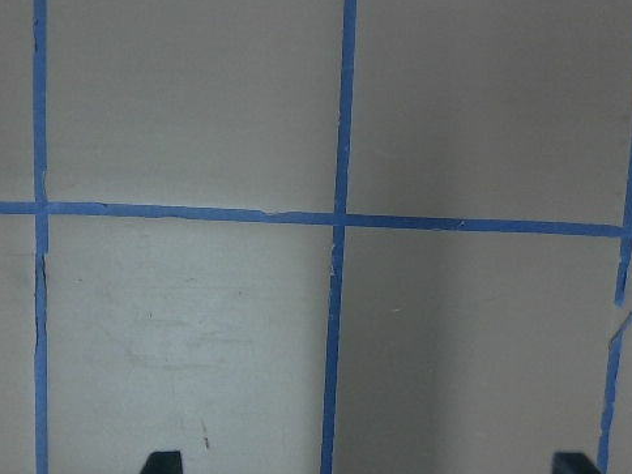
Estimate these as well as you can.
| the point at (165, 199) camera range | 49 centimetres |
| the point at (601, 337) depth | 51 centimetres |
| the point at (495, 80) distance from lens | 49 centimetres |
